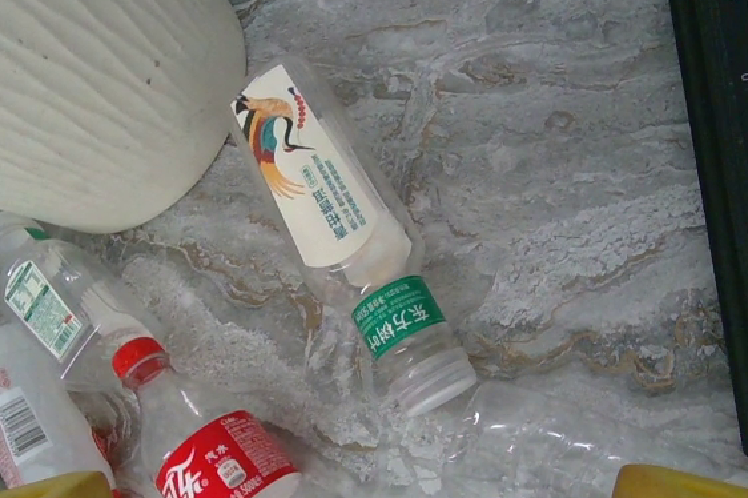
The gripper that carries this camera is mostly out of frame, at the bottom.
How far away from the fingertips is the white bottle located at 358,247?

Approx. 16.3 cm

